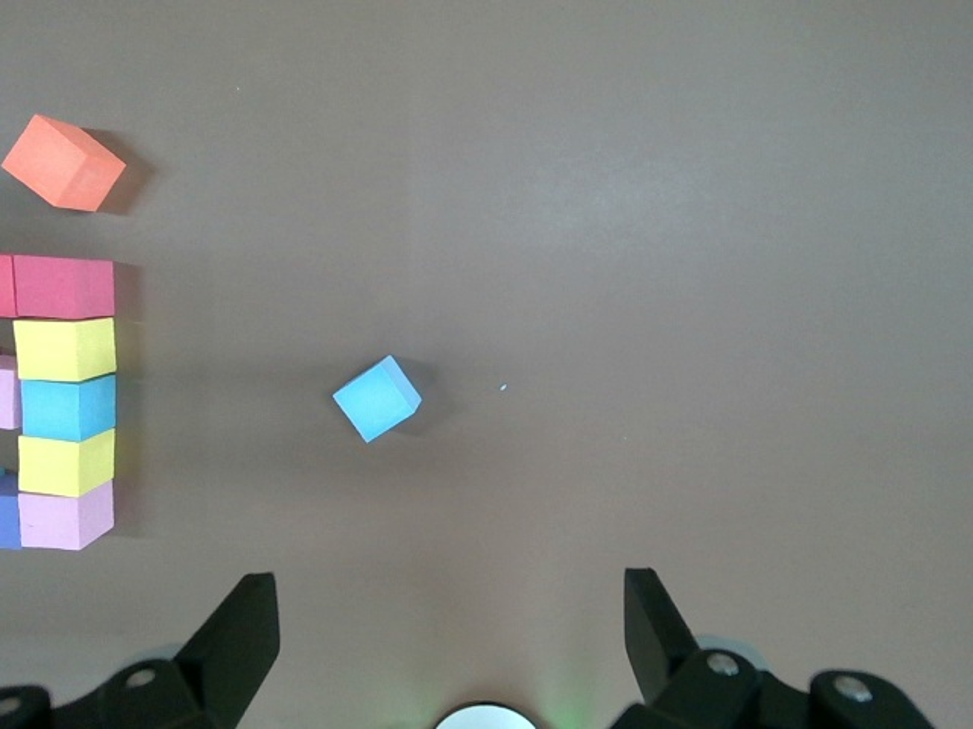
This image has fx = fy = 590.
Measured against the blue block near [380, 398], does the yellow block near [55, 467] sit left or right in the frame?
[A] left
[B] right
A
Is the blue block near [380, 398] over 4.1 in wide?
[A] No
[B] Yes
A
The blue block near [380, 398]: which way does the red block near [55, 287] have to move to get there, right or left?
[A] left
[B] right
B
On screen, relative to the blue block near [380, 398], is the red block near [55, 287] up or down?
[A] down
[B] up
B
